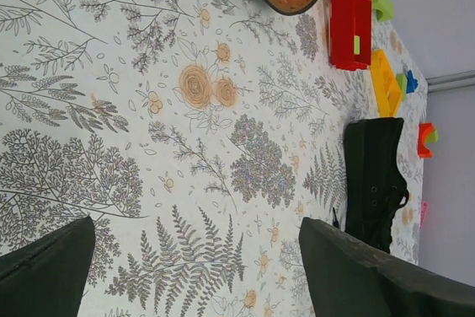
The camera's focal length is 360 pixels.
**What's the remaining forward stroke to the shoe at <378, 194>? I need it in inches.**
9.4 in

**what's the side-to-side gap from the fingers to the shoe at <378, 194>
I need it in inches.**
10.0 in to the right

